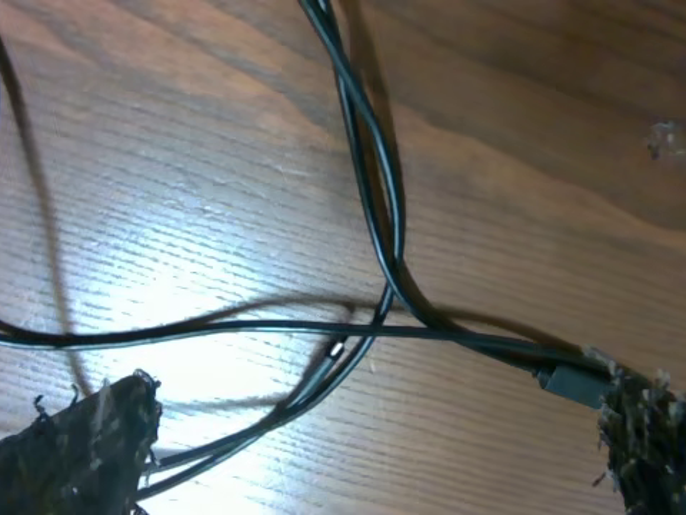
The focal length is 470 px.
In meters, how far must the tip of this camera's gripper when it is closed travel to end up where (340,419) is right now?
0.111

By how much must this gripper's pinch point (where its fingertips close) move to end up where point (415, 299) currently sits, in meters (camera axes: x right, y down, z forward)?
(0.024, -0.018, 0.089)

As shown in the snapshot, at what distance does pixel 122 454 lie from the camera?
0.088 m

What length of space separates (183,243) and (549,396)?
0.540 feet

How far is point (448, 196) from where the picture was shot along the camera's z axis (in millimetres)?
173

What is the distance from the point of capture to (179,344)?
190mm

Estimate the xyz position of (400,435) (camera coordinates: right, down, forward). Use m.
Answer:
(0.026, 0.078, 0.202)

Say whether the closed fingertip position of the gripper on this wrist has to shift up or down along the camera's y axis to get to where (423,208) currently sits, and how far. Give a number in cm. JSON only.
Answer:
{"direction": "up", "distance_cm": 5.3}

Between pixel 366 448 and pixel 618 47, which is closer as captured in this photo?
pixel 618 47

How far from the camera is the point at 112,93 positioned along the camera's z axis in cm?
16.4

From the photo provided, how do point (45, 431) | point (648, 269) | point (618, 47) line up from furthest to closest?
point (648, 269) > point (618, 47) > point (45, 431)

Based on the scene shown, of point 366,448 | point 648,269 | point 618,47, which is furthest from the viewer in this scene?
point 366,448

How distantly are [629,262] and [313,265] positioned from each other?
0.414 feet

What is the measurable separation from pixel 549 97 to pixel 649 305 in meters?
0.096

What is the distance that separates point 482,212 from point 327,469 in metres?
0.131

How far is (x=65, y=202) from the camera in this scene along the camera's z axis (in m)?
0.175

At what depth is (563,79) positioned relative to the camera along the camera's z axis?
6.33 inches

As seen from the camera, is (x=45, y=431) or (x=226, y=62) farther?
(x=226, y=62)

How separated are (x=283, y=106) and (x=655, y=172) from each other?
0.142 meters

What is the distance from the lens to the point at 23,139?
169 millimetres

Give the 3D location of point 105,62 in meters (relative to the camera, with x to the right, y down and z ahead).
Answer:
(-0.081, -0.067, 0.161)

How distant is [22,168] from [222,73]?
80 millimetres

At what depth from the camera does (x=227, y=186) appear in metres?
0.173

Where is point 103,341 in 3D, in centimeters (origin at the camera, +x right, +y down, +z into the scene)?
(-9.5, 3.3, 19.0)

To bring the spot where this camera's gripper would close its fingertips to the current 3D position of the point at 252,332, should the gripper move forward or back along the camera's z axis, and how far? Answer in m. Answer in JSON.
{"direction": "forward", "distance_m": 0.094}

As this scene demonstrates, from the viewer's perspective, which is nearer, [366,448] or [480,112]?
[480,112]

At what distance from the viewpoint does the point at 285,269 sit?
0.594ft
